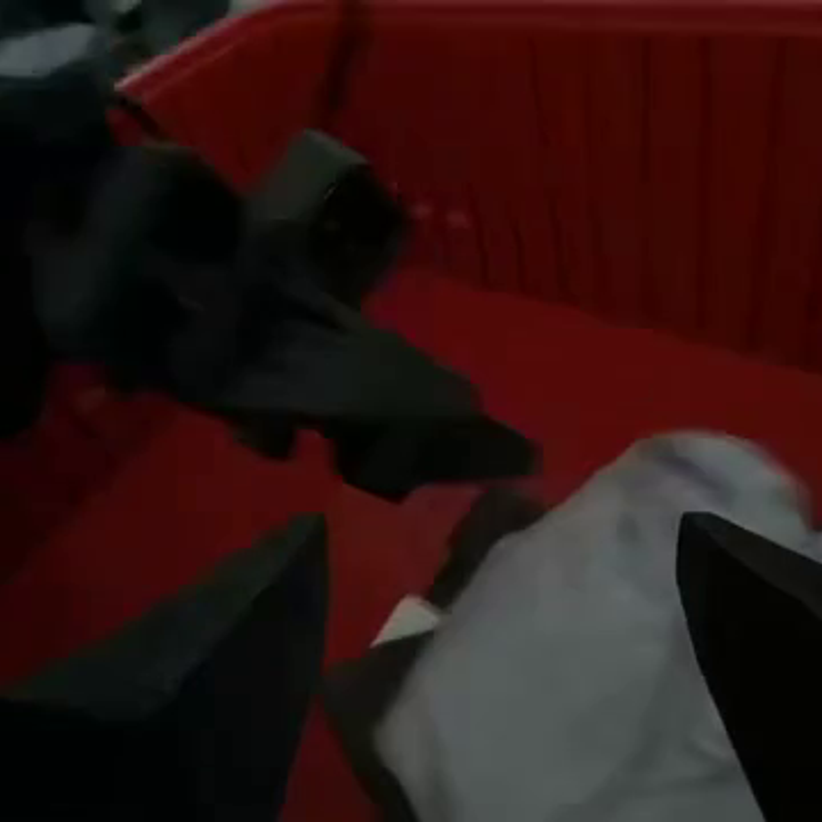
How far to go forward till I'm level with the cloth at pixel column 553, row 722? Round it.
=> 4 in
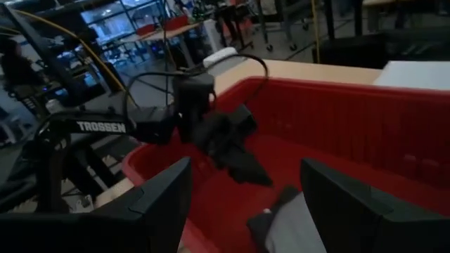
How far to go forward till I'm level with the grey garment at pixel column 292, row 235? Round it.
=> 8 in
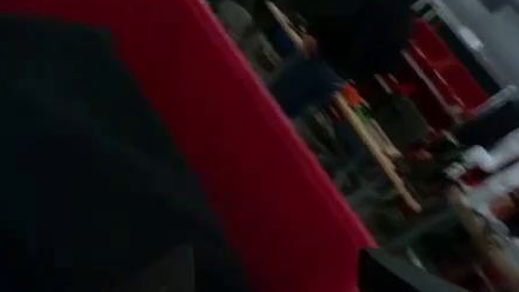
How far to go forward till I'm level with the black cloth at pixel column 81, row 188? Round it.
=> 4 in
